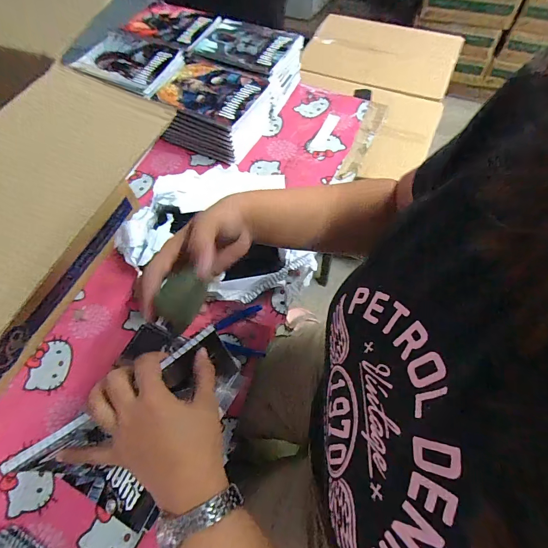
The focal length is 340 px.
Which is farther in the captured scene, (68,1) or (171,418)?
(68,1)

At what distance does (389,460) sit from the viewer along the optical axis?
20.4 centimetres

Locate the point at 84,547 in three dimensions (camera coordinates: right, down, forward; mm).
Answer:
(-239, 345, 433)

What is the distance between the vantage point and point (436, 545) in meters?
0.171

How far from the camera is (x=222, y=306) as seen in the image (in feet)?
1.891

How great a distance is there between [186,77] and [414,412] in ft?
2.455

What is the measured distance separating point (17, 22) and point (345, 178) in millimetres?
585

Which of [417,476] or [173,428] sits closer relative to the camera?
[417,476]

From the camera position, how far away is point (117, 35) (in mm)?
780

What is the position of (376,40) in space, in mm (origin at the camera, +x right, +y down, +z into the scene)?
(363, -828, 1218)

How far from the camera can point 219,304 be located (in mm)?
577

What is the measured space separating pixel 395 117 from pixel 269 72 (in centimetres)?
48.8

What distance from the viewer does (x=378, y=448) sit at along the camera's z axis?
0.699 ft

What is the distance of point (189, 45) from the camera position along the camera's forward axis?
30.08 inches

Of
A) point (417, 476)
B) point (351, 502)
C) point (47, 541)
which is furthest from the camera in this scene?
point (47, 541)

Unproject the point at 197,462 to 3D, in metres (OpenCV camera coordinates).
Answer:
(-0.059, 0.145, 0.265)

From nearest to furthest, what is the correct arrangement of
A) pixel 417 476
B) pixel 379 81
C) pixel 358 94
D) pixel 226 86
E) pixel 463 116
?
pixel 417 476
pixel 226 86
pixel 358 94
pixel 379 81
pixel 463 116

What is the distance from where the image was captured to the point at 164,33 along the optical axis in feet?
2.587

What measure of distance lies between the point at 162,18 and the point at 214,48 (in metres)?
0.188

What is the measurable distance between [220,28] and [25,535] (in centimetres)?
97.2

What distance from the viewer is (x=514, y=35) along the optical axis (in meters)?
1.537

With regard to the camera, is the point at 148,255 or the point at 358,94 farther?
the point at 358,94
